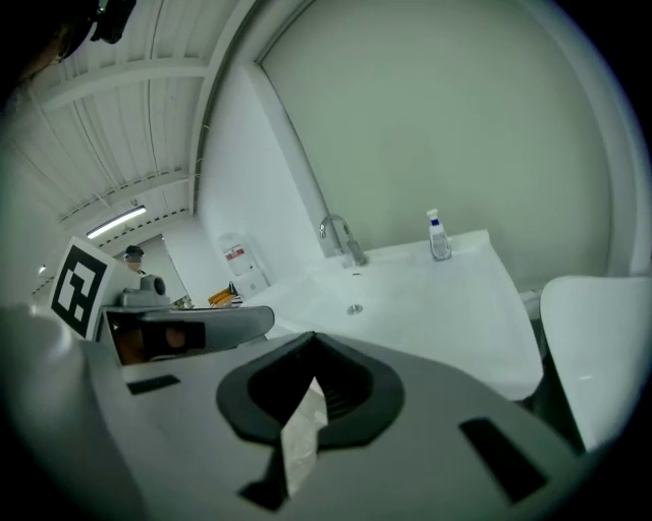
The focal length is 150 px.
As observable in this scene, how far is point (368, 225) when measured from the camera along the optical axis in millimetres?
795

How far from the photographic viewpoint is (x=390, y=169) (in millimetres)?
601

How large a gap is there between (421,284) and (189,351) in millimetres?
467

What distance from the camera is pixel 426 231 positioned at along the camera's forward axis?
616 millimetres

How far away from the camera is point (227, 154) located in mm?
1125

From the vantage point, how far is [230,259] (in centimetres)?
144.5

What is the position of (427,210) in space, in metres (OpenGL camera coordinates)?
(0.464, 0.221, -0.577)

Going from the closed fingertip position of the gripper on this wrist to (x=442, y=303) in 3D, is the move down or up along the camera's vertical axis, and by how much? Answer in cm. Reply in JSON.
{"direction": "down", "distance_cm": 3.7}

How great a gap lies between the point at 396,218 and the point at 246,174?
1141mm

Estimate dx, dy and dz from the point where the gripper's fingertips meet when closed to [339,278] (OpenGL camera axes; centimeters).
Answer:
(8.7, -2.4, -55.0)

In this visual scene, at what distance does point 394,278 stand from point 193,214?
14.270 feet

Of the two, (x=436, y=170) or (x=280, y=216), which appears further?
(x=280, y=216)

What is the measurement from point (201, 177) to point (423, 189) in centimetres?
283.0

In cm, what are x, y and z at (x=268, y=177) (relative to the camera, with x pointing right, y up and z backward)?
(-34.5, 54.6, -91.0)

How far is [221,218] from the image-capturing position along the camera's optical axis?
1.806m

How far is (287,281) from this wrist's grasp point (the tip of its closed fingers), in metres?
0.777

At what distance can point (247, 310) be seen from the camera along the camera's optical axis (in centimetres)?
11.2

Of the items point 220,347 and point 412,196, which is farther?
point 412,196

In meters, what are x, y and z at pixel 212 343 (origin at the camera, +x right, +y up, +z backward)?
(-0.077, -0.058, -0.087)

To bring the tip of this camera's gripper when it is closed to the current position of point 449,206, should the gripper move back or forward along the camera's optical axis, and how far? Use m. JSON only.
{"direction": "forward", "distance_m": 0.401}

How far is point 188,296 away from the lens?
116.94 inches

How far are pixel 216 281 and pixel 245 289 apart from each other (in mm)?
2485

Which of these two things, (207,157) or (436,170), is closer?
(436,170)

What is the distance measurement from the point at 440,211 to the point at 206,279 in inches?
165.43

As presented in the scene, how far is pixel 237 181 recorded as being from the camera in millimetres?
1185

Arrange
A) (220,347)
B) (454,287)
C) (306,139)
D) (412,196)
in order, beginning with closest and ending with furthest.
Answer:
(220,347), (454,287), (412,196), (306,139)

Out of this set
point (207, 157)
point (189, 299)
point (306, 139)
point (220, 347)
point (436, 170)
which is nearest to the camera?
point (220, 347)
